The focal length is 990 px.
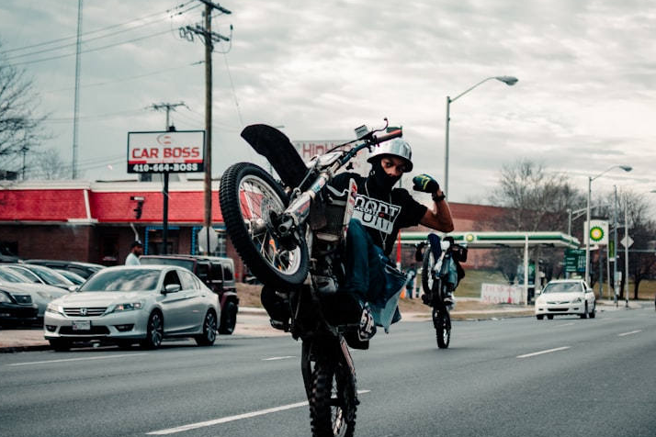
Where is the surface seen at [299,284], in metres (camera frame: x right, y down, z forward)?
(-0.16, 0.38, 5.68)

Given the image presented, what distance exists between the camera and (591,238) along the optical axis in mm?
62192

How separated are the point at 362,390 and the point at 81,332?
799cm

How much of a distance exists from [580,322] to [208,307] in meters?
17.0

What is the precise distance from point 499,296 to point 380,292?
55003 millimetres

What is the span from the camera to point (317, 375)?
5980 millimetres

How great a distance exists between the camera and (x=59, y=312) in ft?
56.1

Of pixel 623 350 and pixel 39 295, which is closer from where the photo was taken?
pixel 623 350

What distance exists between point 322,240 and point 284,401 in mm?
3761

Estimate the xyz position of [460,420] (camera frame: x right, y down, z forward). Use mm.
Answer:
(1094, 1661, 8158)

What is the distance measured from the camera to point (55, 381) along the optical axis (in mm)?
11398

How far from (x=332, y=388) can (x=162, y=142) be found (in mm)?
43895

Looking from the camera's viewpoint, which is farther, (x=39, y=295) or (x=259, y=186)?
(x=39, y=295)

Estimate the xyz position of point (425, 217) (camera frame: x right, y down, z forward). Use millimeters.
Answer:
(650, -9, 6577)

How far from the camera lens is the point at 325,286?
5.92 m

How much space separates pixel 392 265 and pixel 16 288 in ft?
57.3

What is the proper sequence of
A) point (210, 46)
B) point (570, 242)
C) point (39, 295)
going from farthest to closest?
1. point (570, 242)
2. point (210, 46)
3. point (39, 295)

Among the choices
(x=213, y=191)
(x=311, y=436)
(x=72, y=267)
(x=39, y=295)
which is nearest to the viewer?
(x=311, y=436)

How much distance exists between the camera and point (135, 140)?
49541mm

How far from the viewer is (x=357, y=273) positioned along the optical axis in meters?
6.05

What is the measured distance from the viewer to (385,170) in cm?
643

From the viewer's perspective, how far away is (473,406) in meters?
9.06

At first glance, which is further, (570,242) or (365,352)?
(570,242)
